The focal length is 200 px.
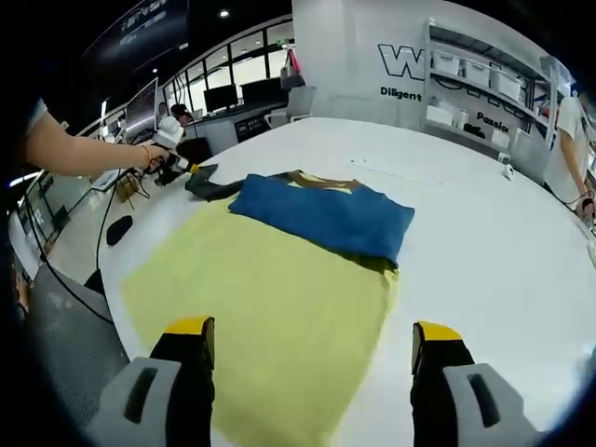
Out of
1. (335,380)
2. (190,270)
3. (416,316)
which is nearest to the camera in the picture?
(335,380)

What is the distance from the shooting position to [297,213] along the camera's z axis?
30.5cm

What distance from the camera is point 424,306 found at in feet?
0.597

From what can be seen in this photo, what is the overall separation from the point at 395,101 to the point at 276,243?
1.047m

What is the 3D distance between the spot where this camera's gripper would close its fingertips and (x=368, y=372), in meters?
0.084

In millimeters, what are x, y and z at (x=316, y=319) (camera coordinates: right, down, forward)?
(6, 88, 186)

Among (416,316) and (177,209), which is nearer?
(416,316)

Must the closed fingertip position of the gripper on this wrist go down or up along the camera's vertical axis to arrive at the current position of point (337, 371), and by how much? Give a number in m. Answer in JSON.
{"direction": "down", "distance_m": 0.069}

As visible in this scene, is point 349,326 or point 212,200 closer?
point 349,326

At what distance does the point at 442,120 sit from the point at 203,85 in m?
5.149

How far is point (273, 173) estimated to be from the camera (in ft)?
1.440

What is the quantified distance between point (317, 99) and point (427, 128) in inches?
58.01

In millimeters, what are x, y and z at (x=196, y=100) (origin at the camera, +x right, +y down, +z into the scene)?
(-2999, -3539, 3656)

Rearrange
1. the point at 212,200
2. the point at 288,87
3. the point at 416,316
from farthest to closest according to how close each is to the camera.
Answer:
the point at 288,87 → the point at 212,200 → the point at 416,316

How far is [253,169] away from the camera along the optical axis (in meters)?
0.474

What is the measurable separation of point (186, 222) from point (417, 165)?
57.2 cm

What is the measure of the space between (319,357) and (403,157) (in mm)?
542

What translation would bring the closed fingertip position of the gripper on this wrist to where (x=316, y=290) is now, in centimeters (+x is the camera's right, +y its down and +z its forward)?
(-0.5, 0.8, 8.4)

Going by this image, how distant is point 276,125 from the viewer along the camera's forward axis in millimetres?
2100

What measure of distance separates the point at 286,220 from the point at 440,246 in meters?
0.237

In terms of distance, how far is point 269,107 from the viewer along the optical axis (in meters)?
2.053

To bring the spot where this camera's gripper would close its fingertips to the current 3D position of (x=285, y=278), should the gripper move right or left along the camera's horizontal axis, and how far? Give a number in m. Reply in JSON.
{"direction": "left", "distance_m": 0.040}

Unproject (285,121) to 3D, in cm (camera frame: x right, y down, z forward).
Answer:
(-30.0, -136.3, 209.9)

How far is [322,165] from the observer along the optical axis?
45.8 centimetres

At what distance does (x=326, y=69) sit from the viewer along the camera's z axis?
1.847 metres

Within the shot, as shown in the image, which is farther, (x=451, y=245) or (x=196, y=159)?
(x=196, y=159)

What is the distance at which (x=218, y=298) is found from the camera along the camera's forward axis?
8.12 inches
